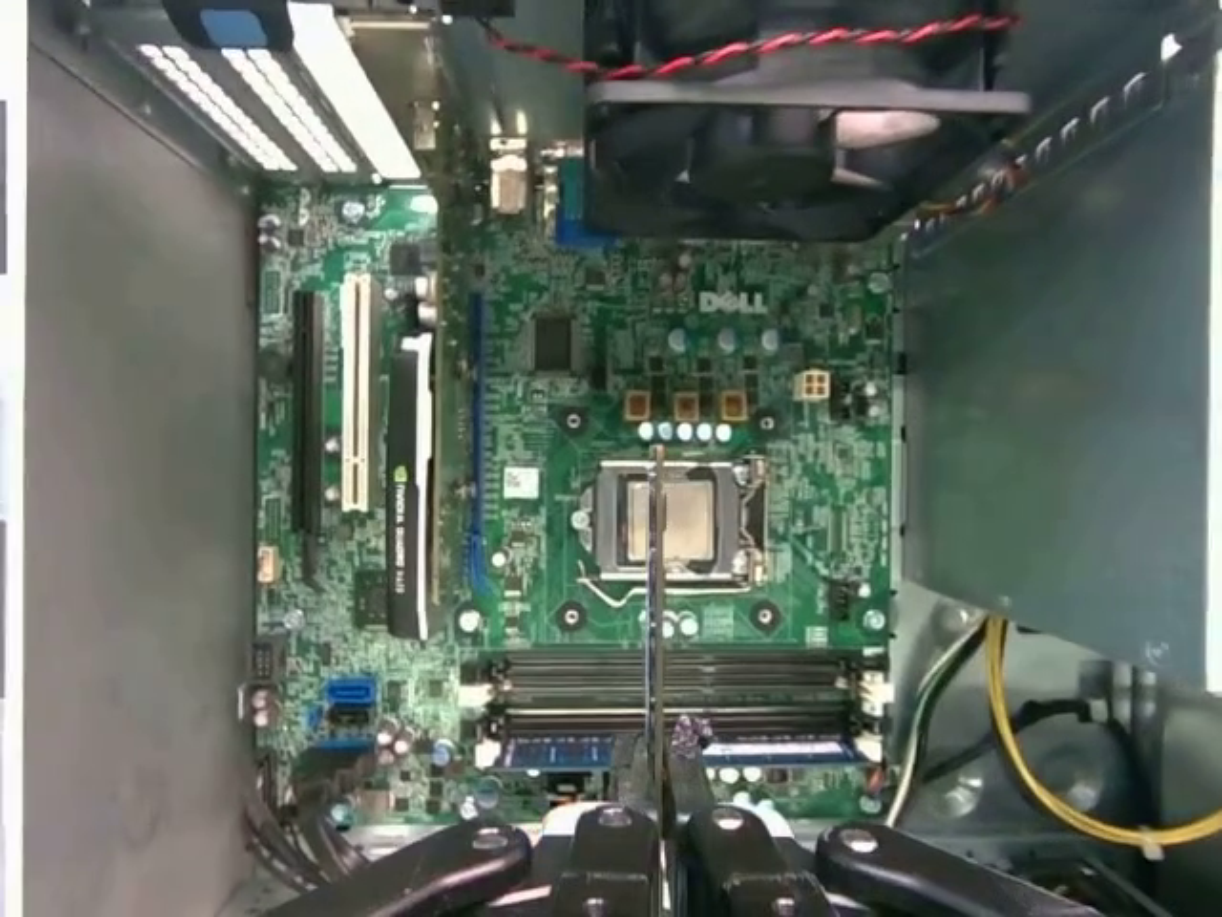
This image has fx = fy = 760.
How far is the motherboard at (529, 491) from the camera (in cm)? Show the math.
True size ≈ 24.4 cm
Edge pixels: (258, 482), (890, 504)
Apparent size = sqrt((890 - 258)^2 + (504 - 482)^2) = 632 px
Depth = focal length * true size / apparent size = 760 * 24.4 / 632 = 29.3 cm
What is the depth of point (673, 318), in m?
0.293
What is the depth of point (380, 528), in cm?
28.8
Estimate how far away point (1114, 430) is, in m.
0.184
